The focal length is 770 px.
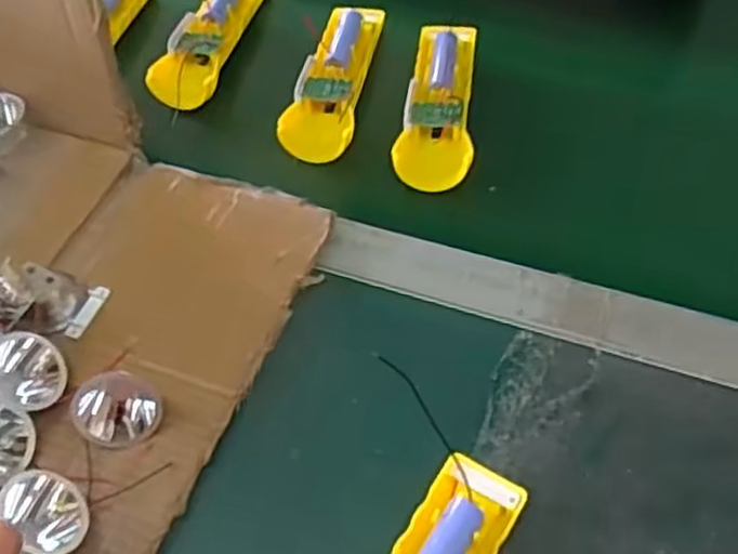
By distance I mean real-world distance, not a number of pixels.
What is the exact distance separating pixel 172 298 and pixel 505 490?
0.228m

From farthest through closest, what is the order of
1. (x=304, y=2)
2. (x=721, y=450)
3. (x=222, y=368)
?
(x=304, y=2) → (x=222, y=368) → (x=721, y=450)

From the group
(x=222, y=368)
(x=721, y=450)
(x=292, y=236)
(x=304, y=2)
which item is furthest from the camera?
(x=304, y=2)

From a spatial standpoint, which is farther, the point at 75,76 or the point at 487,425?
the point at 75,76

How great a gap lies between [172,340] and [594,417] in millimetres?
242

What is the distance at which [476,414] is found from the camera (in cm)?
41.6

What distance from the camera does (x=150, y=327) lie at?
0.458m

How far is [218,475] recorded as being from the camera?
407 millimetres

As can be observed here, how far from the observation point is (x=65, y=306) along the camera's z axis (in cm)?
46.8

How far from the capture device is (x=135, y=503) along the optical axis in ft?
1.274

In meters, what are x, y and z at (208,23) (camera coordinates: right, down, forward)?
(-0.127, -0.200, 0.605)

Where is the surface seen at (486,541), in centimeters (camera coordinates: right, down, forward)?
(5.5, 12.4, 36.0)

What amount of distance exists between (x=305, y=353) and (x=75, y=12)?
25.2 cm

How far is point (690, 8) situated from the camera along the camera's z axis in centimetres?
65.7

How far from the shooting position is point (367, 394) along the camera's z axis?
42.9 centimetres

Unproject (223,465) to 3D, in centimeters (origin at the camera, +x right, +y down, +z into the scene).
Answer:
(-7.7, 10.0, 40.9)

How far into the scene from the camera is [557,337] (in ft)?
1.438

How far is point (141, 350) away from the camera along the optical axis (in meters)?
0.448

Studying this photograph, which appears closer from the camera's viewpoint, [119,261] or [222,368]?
[222,368]

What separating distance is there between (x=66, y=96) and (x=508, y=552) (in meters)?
0.399

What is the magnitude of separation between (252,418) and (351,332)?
0.076 metres

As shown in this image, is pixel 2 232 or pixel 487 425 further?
pixel 2 232

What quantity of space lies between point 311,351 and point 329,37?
0.272 metres
